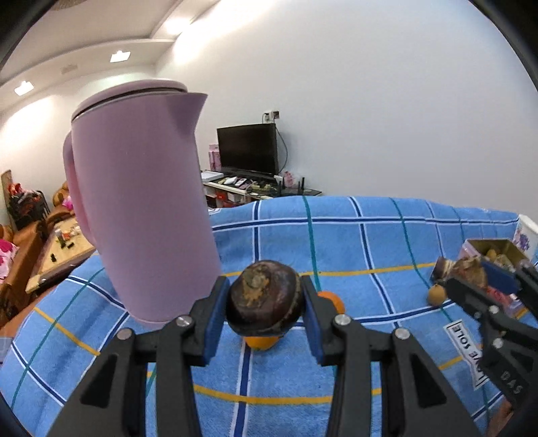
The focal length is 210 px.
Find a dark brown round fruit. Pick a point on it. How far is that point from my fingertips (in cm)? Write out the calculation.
Where the fingertips would meet: pixel (262, 283), depth ≈ 13.1 cm
Dark brown round fruit: pixel (266, 303), depth ≈ 9.3 cm
Ahead = object depth − fingertip depth = 9.3 − 13.1 = -3.8 cm
Right of the fingertips ≈ 0.2 cm
Down from the fingertips ≈ 0.0 cm
Total distance = √(ahead² + right² + down²) = √((-3.8)² + 0.2² + 0.0²) = 3.8 cm
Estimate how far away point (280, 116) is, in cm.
155.3
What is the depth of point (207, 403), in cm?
11.4
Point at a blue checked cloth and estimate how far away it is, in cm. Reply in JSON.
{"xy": [353, 242], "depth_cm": 26.9}
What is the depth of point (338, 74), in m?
1.063
